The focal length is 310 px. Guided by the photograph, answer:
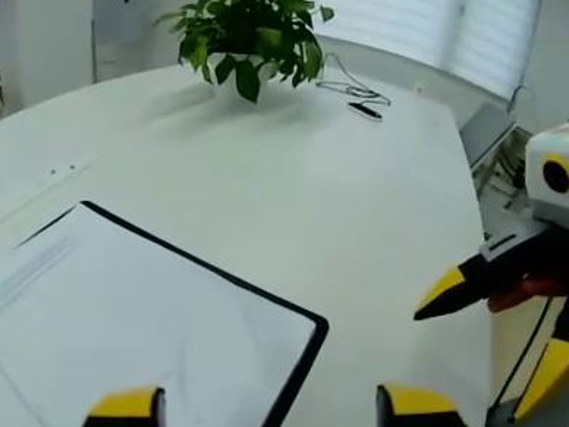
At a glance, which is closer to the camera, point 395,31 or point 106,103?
point 106,103

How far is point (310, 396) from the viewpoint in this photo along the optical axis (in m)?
0.188

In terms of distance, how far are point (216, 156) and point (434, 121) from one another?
2.978 ft

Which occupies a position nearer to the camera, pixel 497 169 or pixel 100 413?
pixel 100 413

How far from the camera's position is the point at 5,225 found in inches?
10.68

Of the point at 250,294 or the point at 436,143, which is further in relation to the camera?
the point at 436,143

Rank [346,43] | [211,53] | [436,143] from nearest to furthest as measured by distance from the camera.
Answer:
[211,53] → [436,143] → [346,43]

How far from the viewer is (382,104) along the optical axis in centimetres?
101.1

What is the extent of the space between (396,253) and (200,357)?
24.5 cm

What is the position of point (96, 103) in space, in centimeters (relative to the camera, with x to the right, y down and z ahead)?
(-49.7, -31.1, 68.4)

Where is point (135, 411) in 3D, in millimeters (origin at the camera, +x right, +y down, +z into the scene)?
(-46, 60, 72)

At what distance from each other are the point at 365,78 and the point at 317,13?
0.866 meters

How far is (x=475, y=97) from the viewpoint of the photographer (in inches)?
70.72

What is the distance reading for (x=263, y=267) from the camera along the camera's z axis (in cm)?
28.8

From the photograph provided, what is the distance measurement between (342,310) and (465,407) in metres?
0.144

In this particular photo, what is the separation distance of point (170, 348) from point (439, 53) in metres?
2.312

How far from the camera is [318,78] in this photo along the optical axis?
1.226 metres

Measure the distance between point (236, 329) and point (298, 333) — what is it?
46 millimetres

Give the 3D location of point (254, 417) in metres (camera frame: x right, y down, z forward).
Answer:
(-0.017, 0.124, 0.159)

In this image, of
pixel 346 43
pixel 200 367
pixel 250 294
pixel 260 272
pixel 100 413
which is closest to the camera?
pixel 100 413

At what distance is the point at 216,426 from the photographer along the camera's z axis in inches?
5.91

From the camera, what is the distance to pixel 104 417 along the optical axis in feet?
0.212

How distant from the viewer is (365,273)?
0.302 metres
